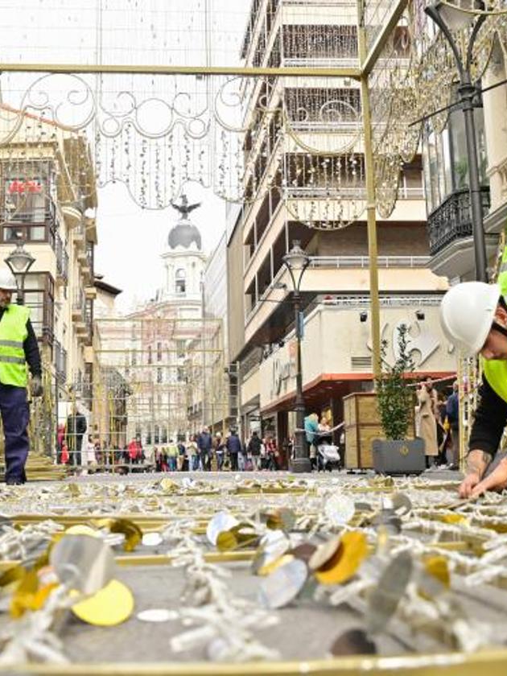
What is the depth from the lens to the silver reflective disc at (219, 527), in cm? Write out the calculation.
Opposite edges: (207, 540), (233, 516)
Actual size parallel to the image plane ≈ 9.3 cm
Size in pixels = √((233 - 207)² + (540 - 516)²) = 35 px
Focal length ≈ 780 px
Distance from the camera = focal length × actual size / size in pixels = 780 × 9.3 / 35 = 207.3 cm
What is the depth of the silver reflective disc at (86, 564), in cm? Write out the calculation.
Opposite edges: (49, 563), (115, 563)
Actual size parallel to the image plane ≈ 9.9 cm
Size in pixels = 115 - 49 = 66 px
Distance from the camera = focal length × actual size / size in pixels = 780 × 9.9 / 66 = 117.0 cm
